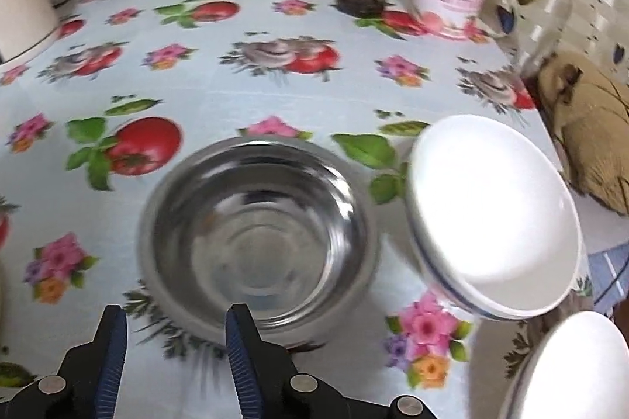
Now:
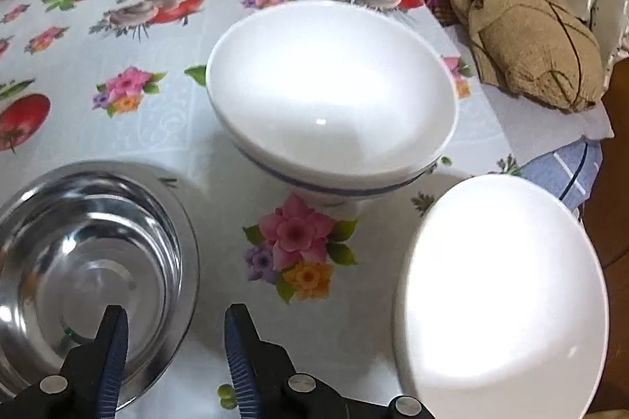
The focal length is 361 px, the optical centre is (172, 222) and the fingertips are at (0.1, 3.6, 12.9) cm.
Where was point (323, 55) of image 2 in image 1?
[483, 171]
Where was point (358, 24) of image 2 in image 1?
[510, 147]
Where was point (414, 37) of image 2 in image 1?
[550, 167]
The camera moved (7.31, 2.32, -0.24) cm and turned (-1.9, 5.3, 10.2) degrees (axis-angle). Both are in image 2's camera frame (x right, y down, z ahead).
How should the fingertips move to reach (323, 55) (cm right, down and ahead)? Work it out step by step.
Same point in image 1: (483, 171)
Lens distortion: too large to triangulate
Depth ~ 15.8 cm
Right of the camera ~ 7.7 cm
Down from the camera ~ -8.5 cm
From the fingertips = (right, down, depth) - fingertips = (7.7, -8.5, 15.8) - (0.1, 3.6, 12.9) = (7.6, -12.1, 2.9) cm
Between the fingers? no
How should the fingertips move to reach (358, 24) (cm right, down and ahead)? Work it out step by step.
Same point in image 1: (510, 147)
Lens distortion: too large to triangulate
Depth ~ 14.4 cm
Right of the camera ~ 9.4 cm
Down from the camera ~ -10.0 cm
From the fingertips = (right, down, depth) - fingertips = (9.4, -10.0, 14.4) - (0.1, 3.6, 12.9) = (9.3, -13.6, 1.5) cm
Between the fingers? no
